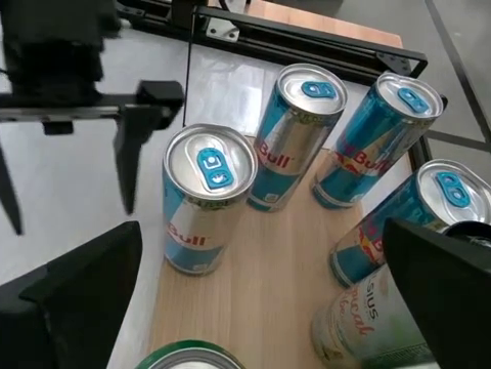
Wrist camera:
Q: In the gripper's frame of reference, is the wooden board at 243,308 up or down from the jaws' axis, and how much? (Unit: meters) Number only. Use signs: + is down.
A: 0.135
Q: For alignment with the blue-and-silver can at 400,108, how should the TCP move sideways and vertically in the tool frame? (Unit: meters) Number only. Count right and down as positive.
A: 0.112, -0.024
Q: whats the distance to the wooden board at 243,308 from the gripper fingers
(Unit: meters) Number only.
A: 0.183
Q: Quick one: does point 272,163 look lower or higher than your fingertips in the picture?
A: higher
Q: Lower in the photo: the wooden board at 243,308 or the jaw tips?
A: the wooden board at 243,308
